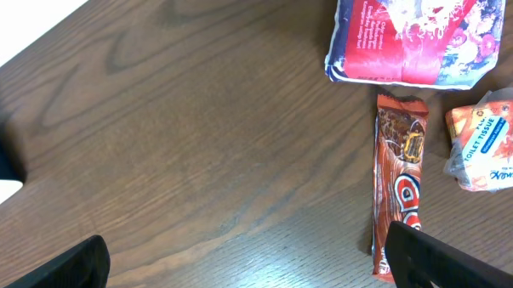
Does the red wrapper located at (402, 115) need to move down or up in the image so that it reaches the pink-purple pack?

up

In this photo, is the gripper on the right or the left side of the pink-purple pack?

left

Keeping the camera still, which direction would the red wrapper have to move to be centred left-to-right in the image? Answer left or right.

left

